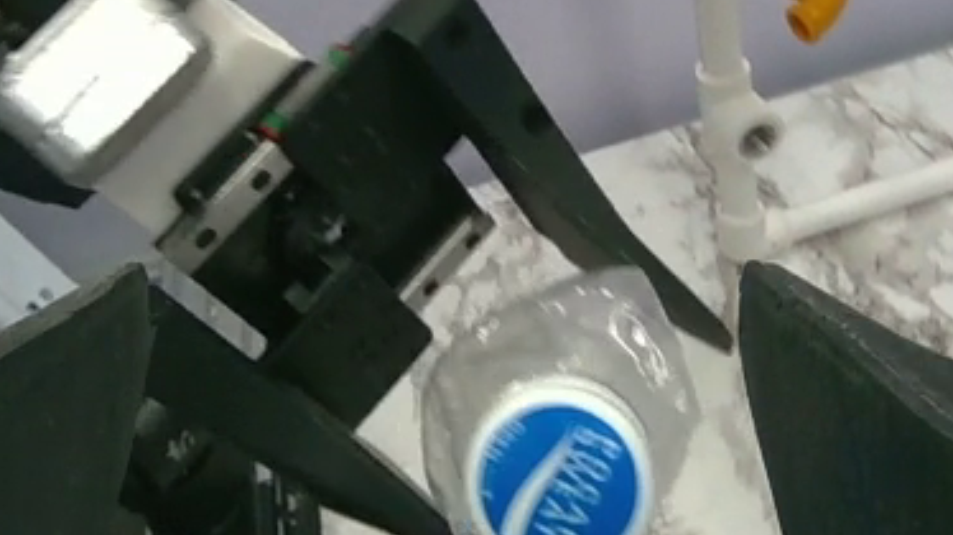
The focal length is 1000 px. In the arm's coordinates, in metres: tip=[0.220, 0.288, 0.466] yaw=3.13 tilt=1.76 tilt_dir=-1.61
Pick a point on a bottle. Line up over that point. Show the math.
Bottle: pixel (559, 408)
Spot straight below the gripper: below the picture
Gap right in the picture ≈ 0.015 m
Gap up in the picture ≈ -0.009 m (measured in the arm's xy plane; from this camera angle, the point appears above the landing spot)
Picture right, in the arm's axes = (cos(yaw), sin(yaw)) = (cos(3.13), sin(3.13)) = (-1.000, 0.012)
Picture up, in the arm's axes = (-sin(yaw), cos(yaw)) = (-0.012, -1.000)
Move = gap right × picture right + gap up × picture up = 0.015 × (-1.000, 0.012) + (-0.009) × (-0.012, -1.000) = (-0.015, 0.009) m
Goal = tip + move = (0.220, 0.288) + (-0.015, 0.009) = (0.205, 0.297) m
Length of the move = √((-0.015)² + 0.009²) = 0.017 m
Lined up to begin with (within 0.02 m)? 0.017 < 0.02, so yes
